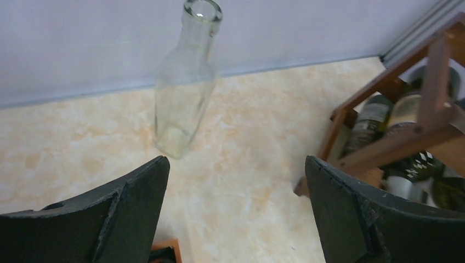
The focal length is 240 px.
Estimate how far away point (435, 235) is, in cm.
5.3
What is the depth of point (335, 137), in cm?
45.8
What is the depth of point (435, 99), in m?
0.239
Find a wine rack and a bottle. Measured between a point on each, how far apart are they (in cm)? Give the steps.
Wine rack: pixel (435, 135), depth: about 21.3 cm
Bottle: pixel (188, 74), depth: about 22.0 cm
Offset across the image: about 23.2 cm
Depth offset = 22.0 - 21.3 = 0.7 cm
Total distance = sqrt(offset across the image^2 + depth offset^2) = sqrt(23.2^2 + 0.7^2) = 23.2 cm
